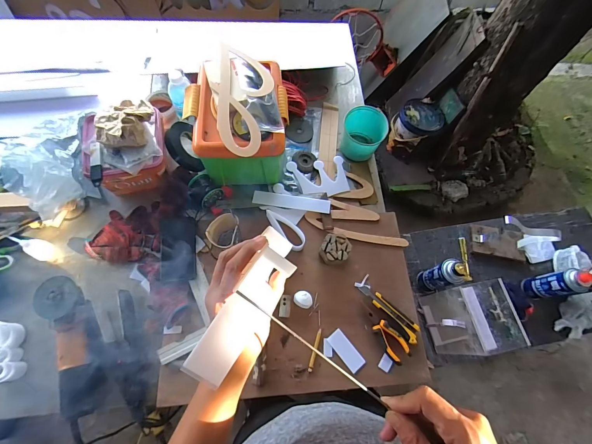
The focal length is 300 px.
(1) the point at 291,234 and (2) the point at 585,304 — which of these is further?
(2) the point at 585,304

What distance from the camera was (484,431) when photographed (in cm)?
26.2

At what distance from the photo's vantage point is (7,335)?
63.7 centimetres

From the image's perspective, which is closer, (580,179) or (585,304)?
(585,304)

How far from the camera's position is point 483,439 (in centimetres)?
25.7

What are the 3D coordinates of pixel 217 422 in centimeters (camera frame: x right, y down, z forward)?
(-8.7, 22.2, 32.8)

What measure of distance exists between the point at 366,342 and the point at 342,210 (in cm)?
33.3

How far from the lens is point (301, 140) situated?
35.75 inches

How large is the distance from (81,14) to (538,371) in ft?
9.600

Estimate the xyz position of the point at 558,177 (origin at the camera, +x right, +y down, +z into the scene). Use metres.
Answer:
(1.502, -0.255, 1.698)

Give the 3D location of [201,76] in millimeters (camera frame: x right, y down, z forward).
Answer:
(-236, -365, 742)

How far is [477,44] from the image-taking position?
4.074ft

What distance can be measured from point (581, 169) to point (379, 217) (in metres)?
2.202

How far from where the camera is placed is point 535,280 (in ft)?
2.982

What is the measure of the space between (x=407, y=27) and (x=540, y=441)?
205.8 centimetres

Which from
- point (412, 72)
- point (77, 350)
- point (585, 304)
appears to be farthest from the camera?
point (412, 72)

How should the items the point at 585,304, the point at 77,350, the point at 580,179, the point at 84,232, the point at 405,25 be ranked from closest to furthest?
the point at 77,350, the point at 84,232, the point at 585,304, the point at 405,25, the point at 580,179

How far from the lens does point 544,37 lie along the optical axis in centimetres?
109.1

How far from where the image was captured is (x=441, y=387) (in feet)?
4.543

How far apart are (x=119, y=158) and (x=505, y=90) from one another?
1538 mm

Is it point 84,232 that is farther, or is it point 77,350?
point 84,232

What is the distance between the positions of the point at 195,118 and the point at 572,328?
4.031 ft

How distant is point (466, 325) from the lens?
71.2cm
